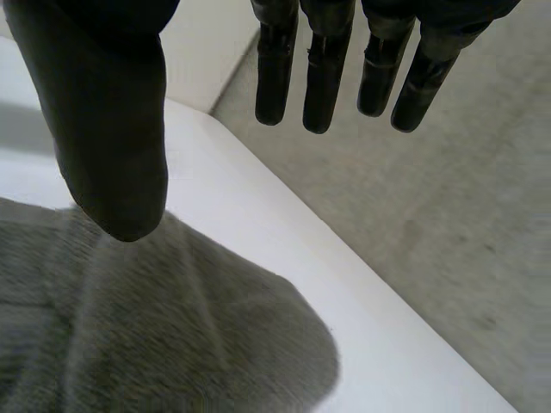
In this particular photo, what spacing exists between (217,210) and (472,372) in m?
0.486

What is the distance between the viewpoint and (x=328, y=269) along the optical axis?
0.534 m

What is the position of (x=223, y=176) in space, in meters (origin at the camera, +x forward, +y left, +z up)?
(0.581, 0.084, 0.046)

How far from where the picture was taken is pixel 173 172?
0.477 m

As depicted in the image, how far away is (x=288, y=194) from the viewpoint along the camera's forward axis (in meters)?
0.739

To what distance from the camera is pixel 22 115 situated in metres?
0.367

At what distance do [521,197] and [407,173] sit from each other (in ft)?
0.596

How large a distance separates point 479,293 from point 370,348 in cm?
26.9

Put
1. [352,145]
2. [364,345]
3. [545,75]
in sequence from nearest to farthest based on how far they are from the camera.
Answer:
[364,345] → [545,75] → [352,145]

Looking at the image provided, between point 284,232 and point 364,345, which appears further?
point 284,232

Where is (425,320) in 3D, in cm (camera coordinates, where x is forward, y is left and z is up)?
(60.5, -27.5, -21.0)

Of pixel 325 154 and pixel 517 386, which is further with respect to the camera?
pixel 325 154

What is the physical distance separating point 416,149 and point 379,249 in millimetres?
204

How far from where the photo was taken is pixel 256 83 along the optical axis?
2.822 ft

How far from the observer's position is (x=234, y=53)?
0.849 meters

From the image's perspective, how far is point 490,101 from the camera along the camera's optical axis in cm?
57.0

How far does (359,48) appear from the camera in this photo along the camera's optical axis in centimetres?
70.8

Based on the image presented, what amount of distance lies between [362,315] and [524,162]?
14.23 inches

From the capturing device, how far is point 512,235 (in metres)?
0.542

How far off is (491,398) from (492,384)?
45 mm

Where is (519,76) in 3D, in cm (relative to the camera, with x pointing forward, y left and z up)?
(54.9, -40.4, 20.9)

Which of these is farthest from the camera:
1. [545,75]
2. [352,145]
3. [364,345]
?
[352,145]
